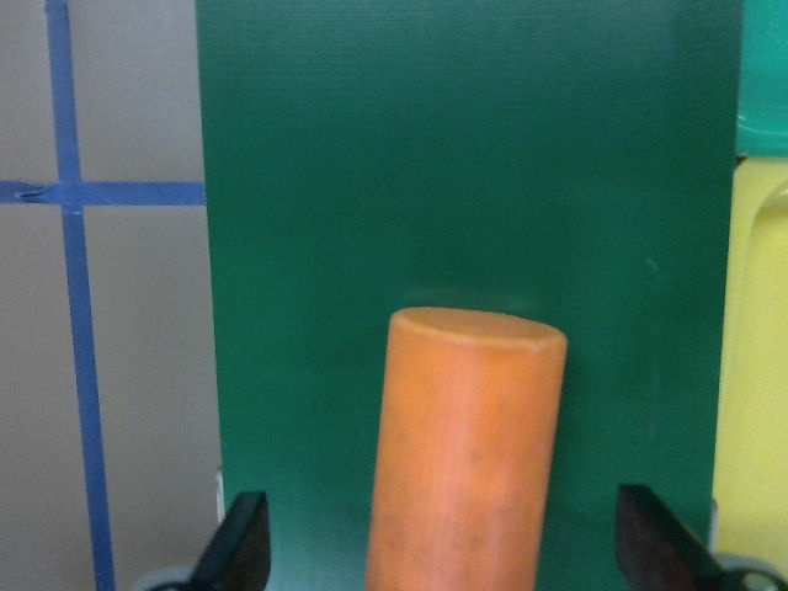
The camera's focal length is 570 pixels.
Operator: What depth does the camera see the plain orange cylinder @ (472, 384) at? Roughly is fine.
Robot: 5 in
